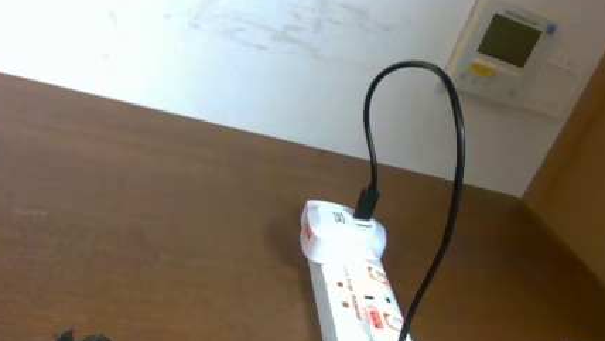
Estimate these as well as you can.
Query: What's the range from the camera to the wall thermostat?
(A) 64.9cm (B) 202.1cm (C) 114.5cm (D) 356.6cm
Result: (A)
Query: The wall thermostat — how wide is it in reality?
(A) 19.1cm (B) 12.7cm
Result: (B)
